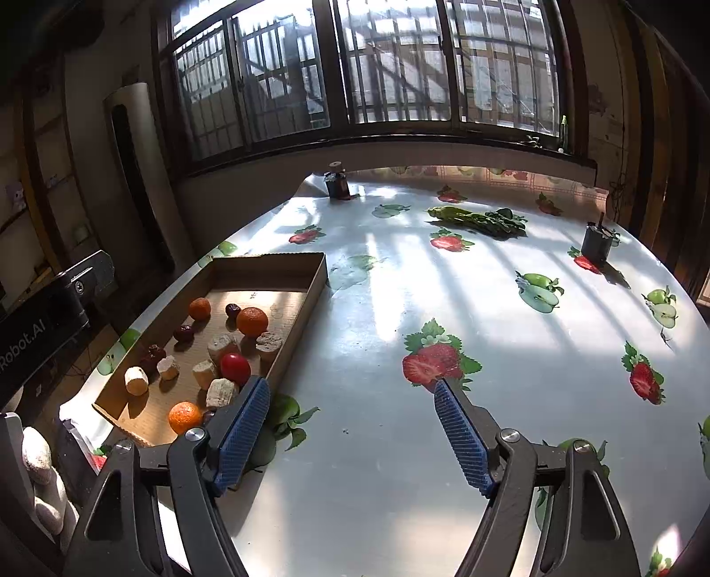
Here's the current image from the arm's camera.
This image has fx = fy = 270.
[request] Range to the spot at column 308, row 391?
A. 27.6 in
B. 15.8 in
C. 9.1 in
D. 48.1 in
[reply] C.
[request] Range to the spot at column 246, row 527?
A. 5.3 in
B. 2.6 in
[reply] A.
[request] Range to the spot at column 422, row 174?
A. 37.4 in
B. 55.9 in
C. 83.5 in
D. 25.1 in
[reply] D.
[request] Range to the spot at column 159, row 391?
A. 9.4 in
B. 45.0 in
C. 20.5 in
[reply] A.
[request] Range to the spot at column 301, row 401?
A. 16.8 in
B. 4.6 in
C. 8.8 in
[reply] C.
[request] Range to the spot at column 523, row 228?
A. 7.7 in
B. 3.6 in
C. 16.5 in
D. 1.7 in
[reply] C.
